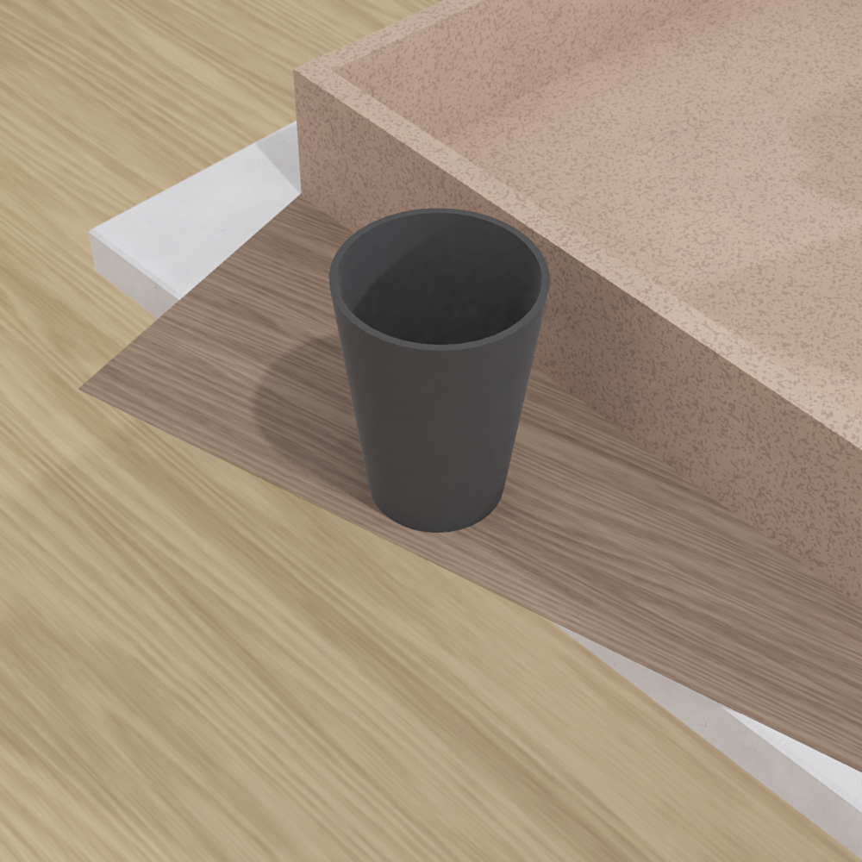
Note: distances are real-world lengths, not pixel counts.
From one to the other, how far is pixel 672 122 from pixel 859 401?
0.224m

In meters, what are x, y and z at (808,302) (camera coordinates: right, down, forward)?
(0.180, -0.061, 0.732)

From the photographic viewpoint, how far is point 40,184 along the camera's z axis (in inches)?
74.41

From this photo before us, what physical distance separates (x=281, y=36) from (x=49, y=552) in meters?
0.946

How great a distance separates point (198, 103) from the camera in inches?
79.41

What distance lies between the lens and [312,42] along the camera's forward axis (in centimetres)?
212.2

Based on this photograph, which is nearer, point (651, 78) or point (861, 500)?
point (861, 500)

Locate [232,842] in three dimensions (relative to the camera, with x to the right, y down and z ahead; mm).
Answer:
(-164, 339, 1264)

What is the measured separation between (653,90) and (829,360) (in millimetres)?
229

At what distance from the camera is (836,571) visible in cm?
60.9

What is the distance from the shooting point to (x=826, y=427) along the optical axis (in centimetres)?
57.3

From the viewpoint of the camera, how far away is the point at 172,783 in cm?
130.2

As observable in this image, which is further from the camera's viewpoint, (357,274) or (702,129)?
(702,129)

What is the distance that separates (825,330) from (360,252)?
247mm

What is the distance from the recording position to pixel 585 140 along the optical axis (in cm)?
82.4

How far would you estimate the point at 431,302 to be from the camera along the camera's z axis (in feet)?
2.053

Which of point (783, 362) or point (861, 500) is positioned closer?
point (861, 500)
